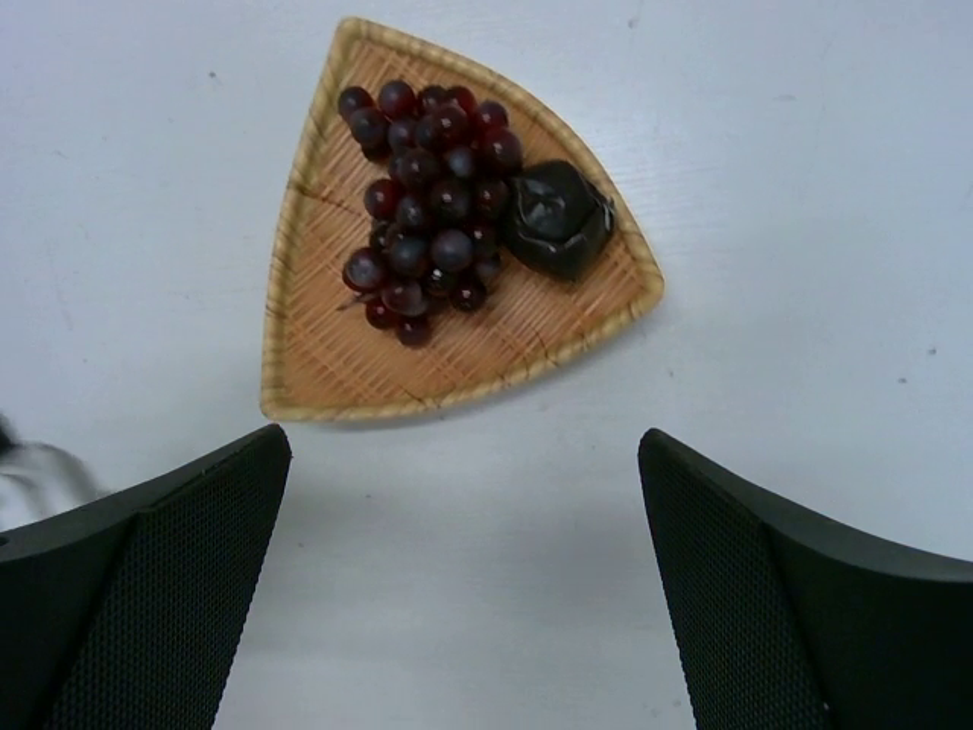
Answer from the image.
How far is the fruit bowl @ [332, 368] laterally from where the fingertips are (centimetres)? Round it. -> Left 8 cm.
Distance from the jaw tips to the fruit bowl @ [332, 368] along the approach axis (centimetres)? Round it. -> Approximately 14 cm.
